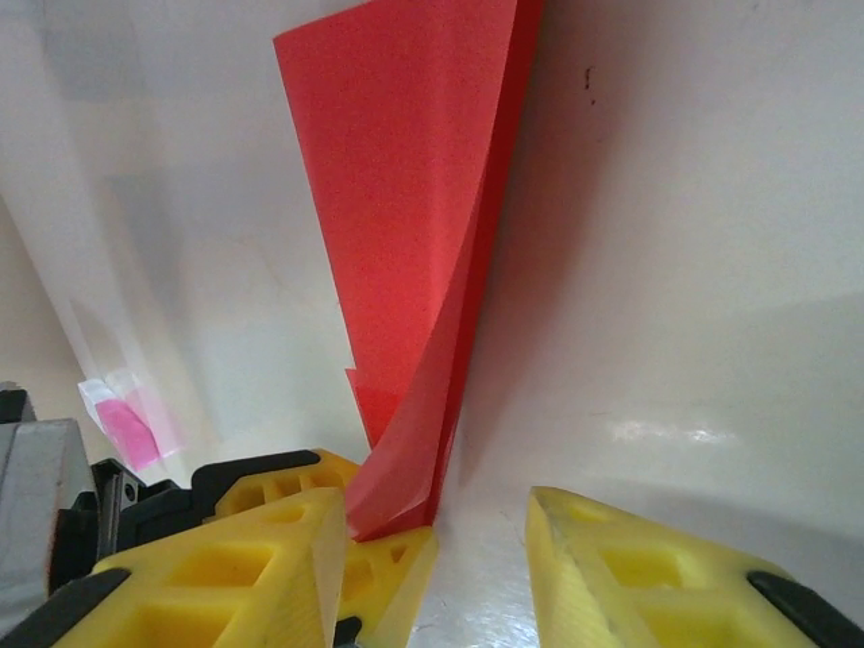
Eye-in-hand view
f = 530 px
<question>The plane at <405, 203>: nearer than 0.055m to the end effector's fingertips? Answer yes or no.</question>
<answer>no</answer>
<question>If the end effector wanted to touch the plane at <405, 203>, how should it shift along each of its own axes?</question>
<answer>left by 0.008m; up by 0.040m; forward by 0.061m</answer>
